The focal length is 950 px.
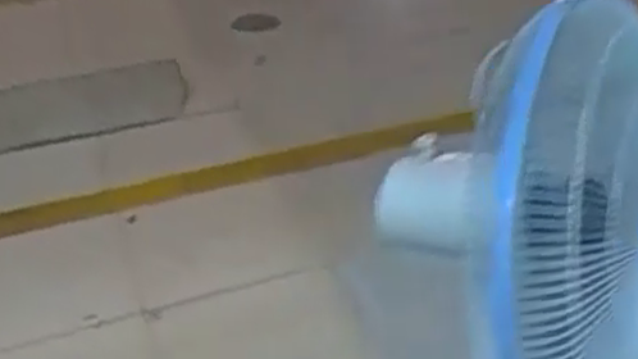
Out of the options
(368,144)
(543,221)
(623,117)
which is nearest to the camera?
(623,117)

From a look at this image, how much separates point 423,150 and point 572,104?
201 millimetres

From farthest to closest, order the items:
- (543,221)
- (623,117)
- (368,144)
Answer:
(368,144) → (543,221) → (623,117)

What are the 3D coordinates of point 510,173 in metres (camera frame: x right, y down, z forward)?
(0.193, -0.006, 0.947)

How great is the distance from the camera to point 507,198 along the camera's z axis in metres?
0.962

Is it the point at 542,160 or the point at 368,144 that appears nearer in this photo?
the point at 542,160

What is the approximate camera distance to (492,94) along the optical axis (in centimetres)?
89.0

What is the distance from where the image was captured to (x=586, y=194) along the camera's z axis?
0.913 meters

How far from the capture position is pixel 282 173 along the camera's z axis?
254.9 cm

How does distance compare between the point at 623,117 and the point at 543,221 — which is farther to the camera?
the point at 543,221

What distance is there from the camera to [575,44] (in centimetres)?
81.3

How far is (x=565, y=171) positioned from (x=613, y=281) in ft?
0.398

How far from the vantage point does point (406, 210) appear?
1.053 metres

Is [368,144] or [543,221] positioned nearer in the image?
[543,221]

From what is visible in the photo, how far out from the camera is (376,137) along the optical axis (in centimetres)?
248.2

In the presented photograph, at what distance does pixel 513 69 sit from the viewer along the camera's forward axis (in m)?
0.855

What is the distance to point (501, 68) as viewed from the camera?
33.84 inches

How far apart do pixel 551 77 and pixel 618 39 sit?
6.9cm

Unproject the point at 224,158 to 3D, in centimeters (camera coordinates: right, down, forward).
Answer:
(-25.2, -5.9, 264.0)

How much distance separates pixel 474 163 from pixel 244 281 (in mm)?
1394

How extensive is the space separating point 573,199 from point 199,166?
1866 mm

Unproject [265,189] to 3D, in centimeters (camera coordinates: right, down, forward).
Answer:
(-13.1, 2.3, 244.4)

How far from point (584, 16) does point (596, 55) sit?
42mm
